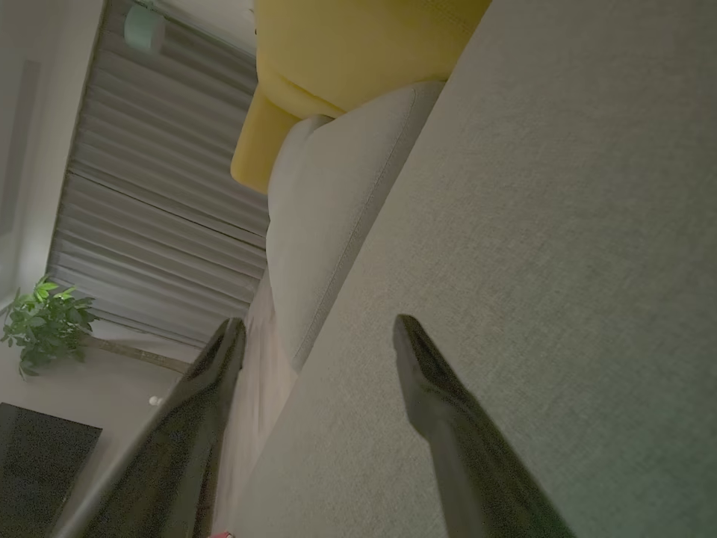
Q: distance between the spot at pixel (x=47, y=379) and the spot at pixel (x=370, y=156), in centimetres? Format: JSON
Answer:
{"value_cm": 335.5}
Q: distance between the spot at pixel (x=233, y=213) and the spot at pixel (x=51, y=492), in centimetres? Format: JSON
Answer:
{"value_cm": 260.7}
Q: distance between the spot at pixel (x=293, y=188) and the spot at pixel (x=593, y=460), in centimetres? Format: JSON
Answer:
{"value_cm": 115.9}
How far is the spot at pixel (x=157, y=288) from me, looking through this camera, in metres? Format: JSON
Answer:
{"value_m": 3.604}
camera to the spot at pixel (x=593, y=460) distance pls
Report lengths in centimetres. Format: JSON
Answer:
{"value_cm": 13.4}
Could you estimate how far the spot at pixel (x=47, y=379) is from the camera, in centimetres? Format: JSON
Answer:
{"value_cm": 258.9}
